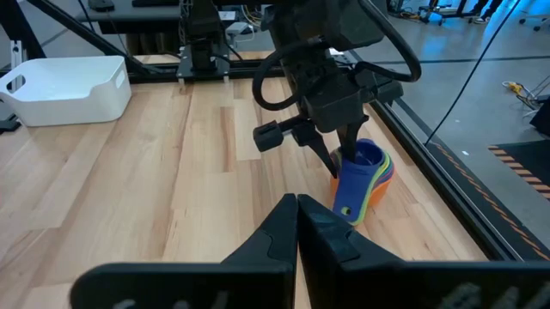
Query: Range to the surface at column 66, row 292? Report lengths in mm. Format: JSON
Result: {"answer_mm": 295}
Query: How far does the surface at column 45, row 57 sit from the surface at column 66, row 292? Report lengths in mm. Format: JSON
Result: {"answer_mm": 563}
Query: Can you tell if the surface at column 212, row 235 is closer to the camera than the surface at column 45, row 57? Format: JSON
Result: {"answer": true}
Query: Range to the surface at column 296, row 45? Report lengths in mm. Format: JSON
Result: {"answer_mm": 283}
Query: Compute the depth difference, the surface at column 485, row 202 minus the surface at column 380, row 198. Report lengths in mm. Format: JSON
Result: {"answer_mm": 1095}
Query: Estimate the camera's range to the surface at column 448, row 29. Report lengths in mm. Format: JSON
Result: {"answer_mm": 3787}
